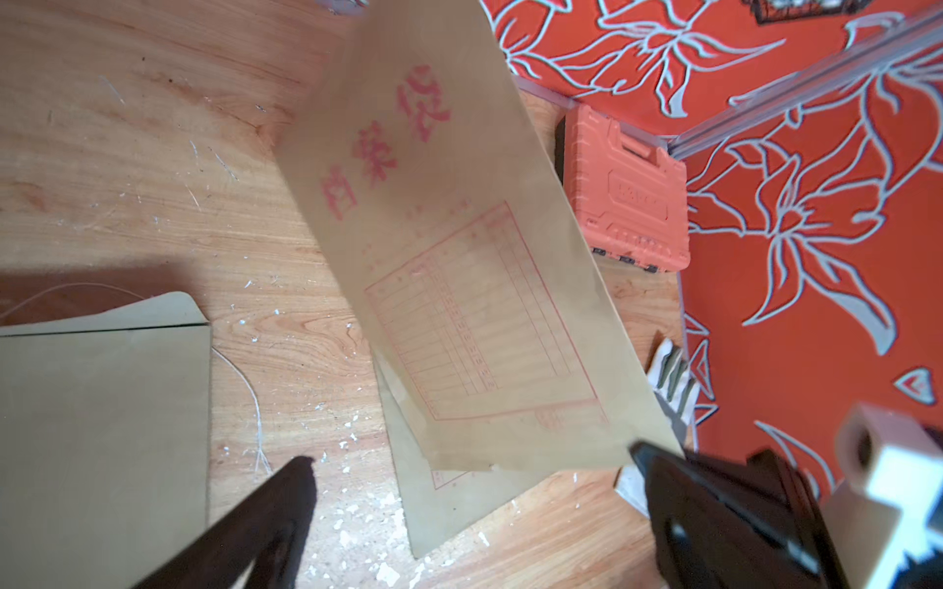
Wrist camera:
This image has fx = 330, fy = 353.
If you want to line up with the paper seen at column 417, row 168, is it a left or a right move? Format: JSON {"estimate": "left"}
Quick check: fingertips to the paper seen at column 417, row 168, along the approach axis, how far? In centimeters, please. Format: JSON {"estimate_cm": 16.1}
